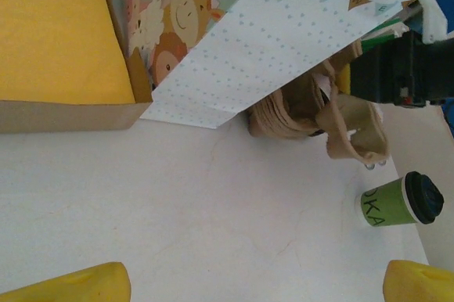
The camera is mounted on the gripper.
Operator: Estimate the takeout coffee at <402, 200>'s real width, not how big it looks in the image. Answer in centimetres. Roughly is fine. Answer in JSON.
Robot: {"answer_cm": 8}
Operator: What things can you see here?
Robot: I can see a cardboard box with a yellow inside, a white patterned bag or box, a piece with cartoon animals on it, some beige items, a black device, and a green cup with a dark lid.
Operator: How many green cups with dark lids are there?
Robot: There is one green cup with a dark lid.
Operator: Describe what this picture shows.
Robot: A white tabletop is seen between two yellow gripper fingers, with a yellow-lined box, patterned packaging and beige items along the far side and a green lidded cup on the right.
